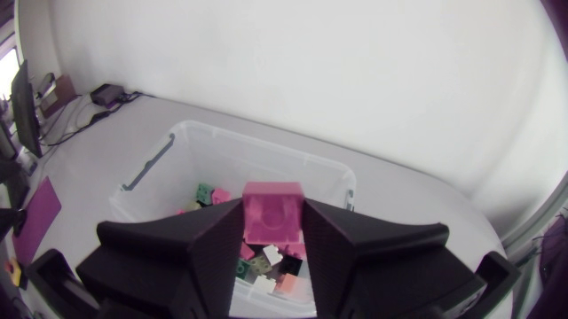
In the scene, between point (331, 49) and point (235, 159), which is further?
point (331, 49)

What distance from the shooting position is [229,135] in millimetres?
293

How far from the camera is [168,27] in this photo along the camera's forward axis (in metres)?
0.486

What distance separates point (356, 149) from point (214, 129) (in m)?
0.416

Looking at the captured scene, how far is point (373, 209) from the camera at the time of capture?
40.4cm

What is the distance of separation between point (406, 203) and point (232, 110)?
0.569 metres

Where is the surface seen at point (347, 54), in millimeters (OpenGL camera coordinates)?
(159, 212, -395)

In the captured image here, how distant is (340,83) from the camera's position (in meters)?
0.448

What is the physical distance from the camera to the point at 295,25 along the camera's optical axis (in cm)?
39.1

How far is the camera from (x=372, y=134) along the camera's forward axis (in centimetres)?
50.3

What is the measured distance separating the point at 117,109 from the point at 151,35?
0.350 metres

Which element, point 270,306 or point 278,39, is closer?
point 270,306

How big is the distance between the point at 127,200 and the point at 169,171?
94 mm

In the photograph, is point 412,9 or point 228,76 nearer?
point 412,9

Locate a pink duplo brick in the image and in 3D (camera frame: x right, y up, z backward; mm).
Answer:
(272, 206), at (-2, -29, -101)

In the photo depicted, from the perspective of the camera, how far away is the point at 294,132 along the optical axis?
0.595m

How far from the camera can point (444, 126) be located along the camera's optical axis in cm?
39.1

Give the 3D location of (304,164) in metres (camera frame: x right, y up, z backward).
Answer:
(0.039, -0.021, -0.274)
